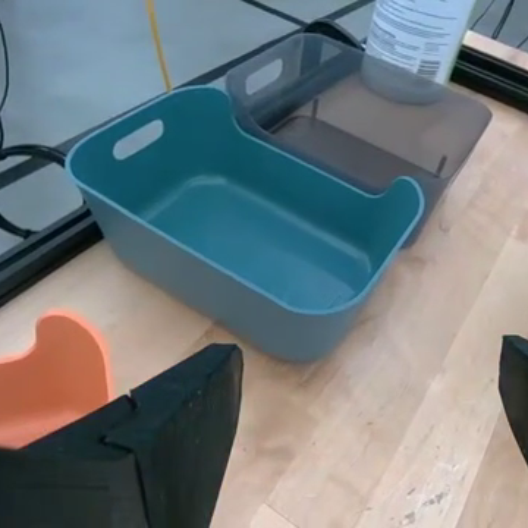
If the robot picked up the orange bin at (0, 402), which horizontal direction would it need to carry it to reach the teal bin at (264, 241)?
Right.

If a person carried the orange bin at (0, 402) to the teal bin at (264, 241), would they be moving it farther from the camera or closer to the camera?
Farther.

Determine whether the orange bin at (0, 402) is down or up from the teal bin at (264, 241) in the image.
Down.

